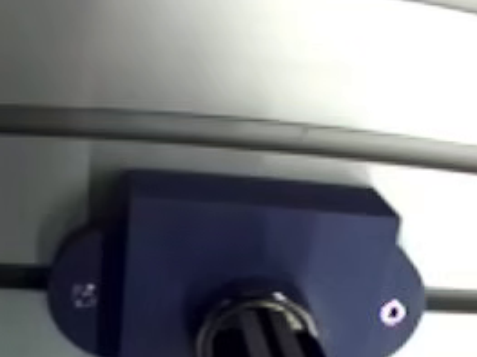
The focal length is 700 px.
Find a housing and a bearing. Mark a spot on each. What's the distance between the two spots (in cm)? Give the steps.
Housing: at (171, 232), depth ≈ 18.3 cm
Bearing: at (234, 308), depth ≈ 17.8 cm
Gap in the image plane ≈ 2.5 cm
Depth gap = 18.3 - 17.8 = 0.5 cm
Total distance = √(gap in the image plane² + depth gap²) = √(2.5² + 0.5²) = 2.5 cm
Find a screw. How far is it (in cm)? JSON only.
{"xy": [86, 299], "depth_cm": 20.8}
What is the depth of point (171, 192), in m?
0.184
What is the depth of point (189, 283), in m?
0.189
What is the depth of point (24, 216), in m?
0.206
